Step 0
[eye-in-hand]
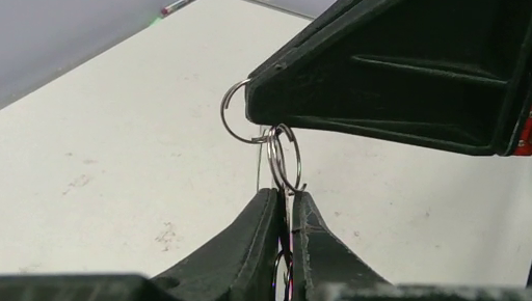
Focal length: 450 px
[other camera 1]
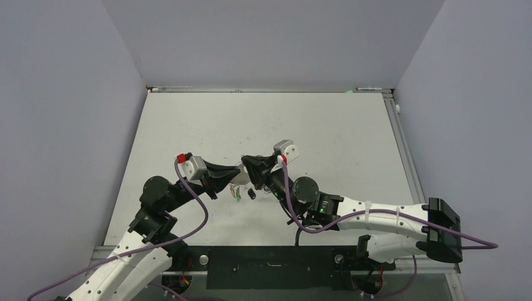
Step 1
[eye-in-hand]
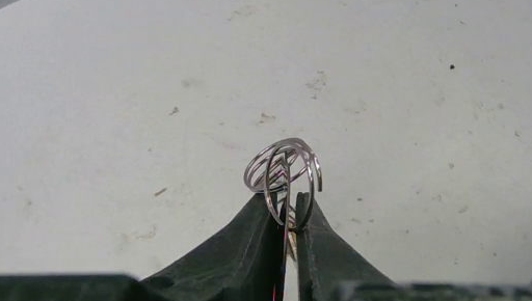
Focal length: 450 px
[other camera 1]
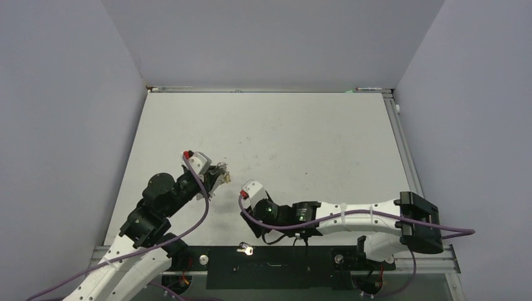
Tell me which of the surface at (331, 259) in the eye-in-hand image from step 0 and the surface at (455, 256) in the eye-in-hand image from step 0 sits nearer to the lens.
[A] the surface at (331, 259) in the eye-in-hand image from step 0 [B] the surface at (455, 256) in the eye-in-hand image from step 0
A
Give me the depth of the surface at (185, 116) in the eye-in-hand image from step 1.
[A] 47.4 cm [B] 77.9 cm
A
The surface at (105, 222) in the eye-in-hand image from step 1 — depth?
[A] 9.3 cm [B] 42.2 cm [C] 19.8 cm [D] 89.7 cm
B
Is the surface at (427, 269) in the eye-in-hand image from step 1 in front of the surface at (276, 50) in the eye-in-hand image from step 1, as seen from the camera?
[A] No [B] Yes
B
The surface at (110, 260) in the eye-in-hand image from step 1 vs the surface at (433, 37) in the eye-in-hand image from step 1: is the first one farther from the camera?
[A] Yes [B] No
B
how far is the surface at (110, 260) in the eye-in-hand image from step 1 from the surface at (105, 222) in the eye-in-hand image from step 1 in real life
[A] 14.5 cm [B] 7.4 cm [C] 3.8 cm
C
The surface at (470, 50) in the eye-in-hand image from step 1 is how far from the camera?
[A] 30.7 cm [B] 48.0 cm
B
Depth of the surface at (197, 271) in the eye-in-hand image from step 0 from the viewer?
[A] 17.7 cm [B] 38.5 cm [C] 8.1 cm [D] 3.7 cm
C
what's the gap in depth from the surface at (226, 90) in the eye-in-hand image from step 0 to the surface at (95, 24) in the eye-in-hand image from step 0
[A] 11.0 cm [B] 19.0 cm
A
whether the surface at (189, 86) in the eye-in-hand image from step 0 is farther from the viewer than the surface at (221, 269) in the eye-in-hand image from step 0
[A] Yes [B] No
A
